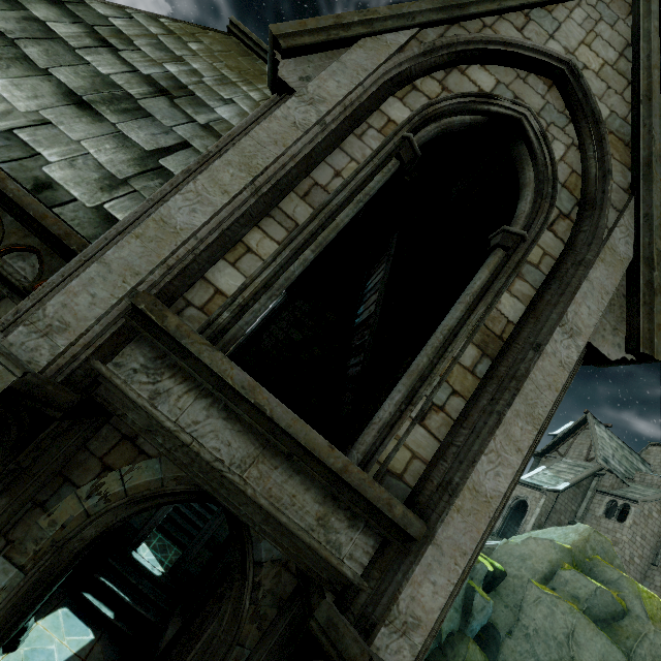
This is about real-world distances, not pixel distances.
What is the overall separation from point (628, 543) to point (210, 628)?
110ft

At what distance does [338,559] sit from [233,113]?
7222mm

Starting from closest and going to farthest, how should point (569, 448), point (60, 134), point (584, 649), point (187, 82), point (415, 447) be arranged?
point (415, 447), point (60, 134), point (187, 82), point (584, 649), point (569, 448)

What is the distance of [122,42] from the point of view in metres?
5.84

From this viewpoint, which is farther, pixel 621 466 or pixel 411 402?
pixel 621 466

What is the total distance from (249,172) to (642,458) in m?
49.0

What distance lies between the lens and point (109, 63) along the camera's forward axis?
17.8ft

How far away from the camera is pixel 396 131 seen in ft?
12.6

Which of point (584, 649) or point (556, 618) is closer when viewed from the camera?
point (584, 649)

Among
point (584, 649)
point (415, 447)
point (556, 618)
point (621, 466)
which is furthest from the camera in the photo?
point (621, 466)

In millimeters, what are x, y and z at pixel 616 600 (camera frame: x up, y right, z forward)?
(-13381, 14149, 16375)

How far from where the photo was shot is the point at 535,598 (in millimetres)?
17391

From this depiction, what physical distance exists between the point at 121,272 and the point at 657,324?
5.39 m

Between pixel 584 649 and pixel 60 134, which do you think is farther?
pixel 584 649

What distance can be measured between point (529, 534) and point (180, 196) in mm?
28875

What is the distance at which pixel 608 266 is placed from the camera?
12.4 ft

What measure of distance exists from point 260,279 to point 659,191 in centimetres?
489

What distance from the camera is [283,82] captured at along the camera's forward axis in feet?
11.7

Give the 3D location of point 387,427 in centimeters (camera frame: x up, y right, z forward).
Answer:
(-93, 55, 320)

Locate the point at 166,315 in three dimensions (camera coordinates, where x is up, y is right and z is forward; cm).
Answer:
(13, -139, 281)

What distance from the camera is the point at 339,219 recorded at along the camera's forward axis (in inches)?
146

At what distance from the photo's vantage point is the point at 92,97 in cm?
487

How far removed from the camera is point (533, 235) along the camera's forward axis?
3.97 meters
